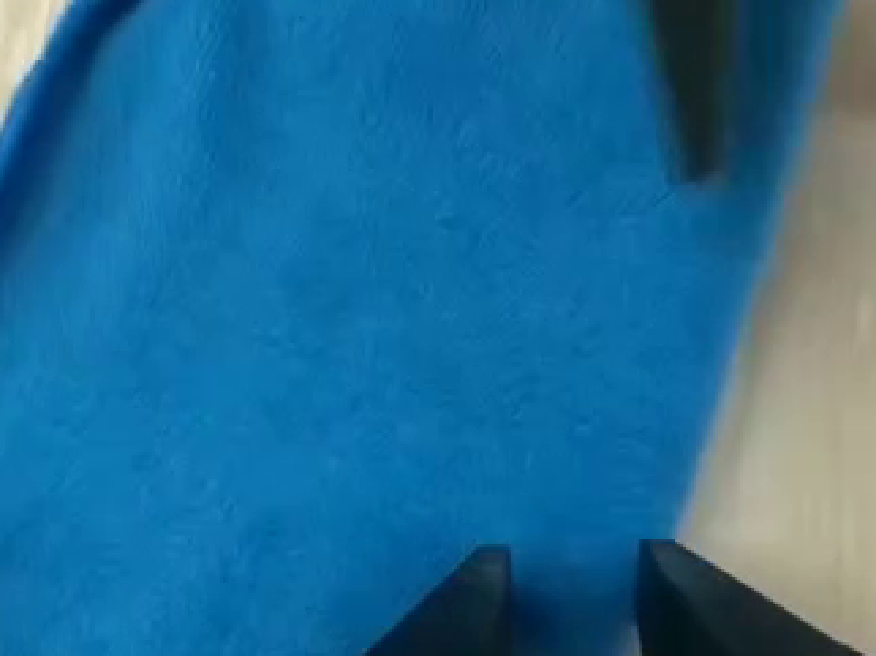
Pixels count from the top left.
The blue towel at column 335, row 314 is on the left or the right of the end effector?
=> left
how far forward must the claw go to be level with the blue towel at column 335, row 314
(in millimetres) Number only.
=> 45
